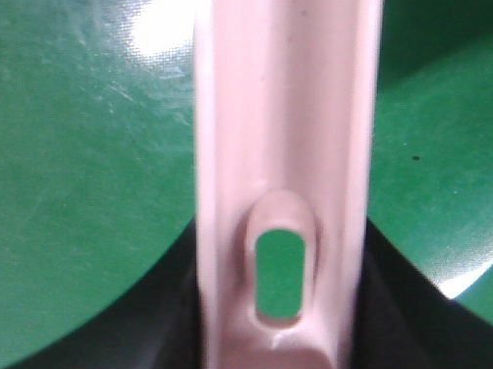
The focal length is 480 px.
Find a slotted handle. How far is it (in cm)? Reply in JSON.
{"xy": [284, 54], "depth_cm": 11.0}
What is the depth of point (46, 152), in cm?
19.9
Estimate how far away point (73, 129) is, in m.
0.192
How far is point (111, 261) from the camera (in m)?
0.232
